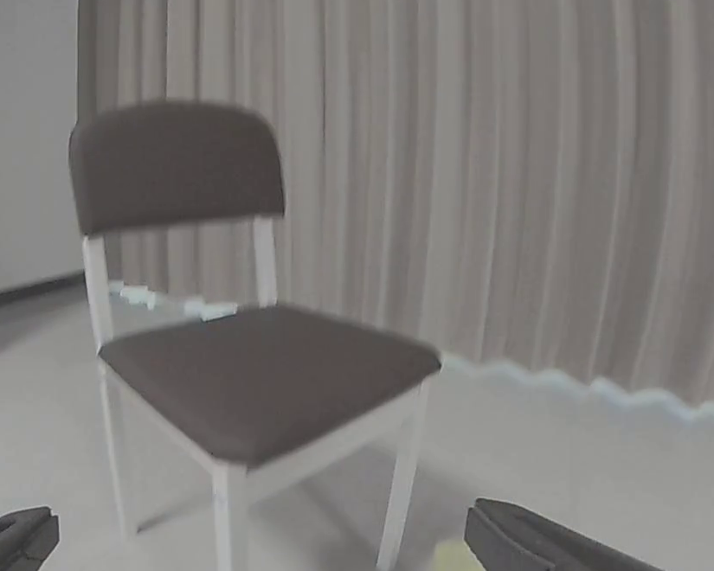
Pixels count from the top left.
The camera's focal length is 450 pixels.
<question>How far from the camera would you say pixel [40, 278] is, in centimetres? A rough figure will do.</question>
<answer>214</answer>
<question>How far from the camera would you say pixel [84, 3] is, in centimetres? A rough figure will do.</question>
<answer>209</answer>
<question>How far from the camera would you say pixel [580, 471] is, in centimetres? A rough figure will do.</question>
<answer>108</answer>
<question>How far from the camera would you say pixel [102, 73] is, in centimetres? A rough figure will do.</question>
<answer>214</answer>
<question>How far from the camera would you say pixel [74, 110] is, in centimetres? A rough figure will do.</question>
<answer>222</answer>
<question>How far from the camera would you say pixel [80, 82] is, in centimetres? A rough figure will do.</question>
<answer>221</answer>
